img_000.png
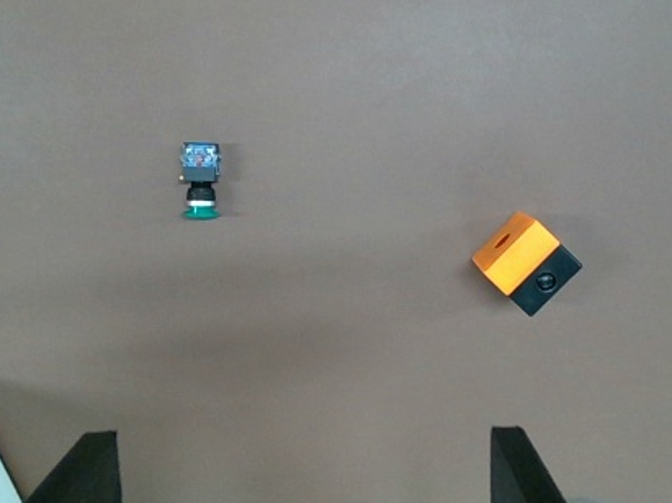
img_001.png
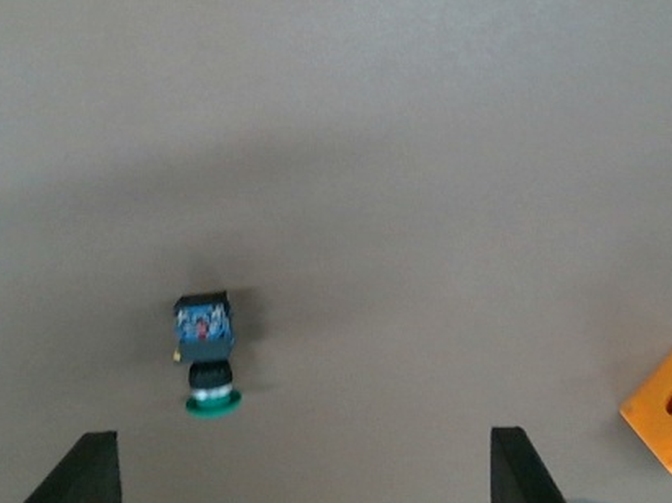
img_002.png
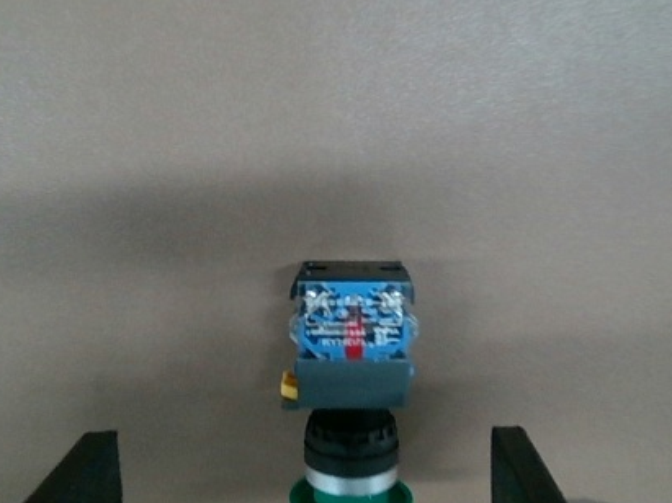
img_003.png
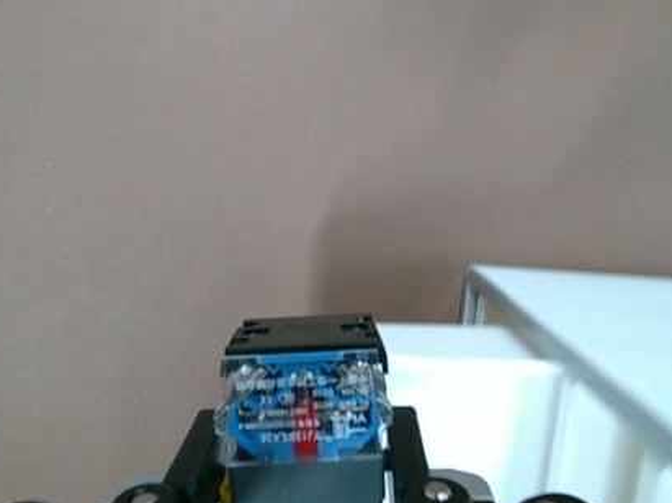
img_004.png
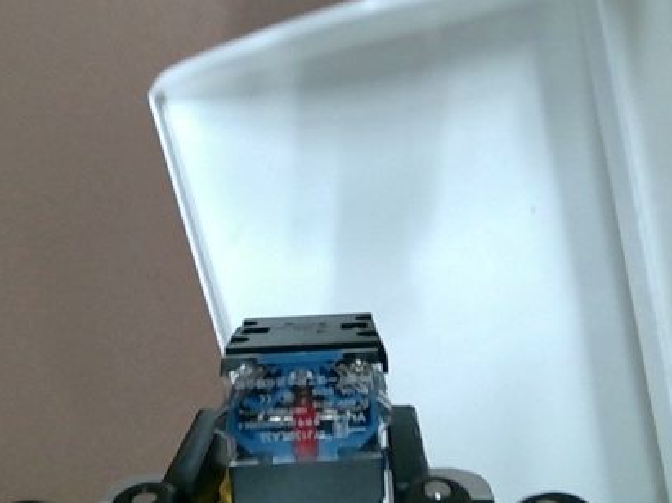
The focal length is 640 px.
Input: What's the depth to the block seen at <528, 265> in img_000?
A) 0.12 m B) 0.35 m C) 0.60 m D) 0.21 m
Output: C
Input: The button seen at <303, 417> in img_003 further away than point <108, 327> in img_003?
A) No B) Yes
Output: A
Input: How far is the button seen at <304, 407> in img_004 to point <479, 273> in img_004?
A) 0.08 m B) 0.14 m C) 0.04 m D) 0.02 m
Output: B
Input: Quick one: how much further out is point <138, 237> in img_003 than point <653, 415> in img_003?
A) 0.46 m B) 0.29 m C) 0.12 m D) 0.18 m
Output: D
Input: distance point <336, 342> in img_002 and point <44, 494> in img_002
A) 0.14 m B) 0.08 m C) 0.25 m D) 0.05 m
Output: B
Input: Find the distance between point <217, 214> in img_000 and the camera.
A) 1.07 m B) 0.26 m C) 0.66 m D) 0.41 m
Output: C
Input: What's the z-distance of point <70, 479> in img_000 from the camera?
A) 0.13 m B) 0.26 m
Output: A
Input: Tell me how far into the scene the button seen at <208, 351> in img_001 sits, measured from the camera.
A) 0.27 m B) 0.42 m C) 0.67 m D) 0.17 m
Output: B
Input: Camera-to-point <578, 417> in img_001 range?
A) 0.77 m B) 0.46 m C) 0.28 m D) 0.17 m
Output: B
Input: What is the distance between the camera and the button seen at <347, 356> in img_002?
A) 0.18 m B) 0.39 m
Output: A
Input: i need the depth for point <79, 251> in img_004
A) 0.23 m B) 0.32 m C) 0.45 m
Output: B
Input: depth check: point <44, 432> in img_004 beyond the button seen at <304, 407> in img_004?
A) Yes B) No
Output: A
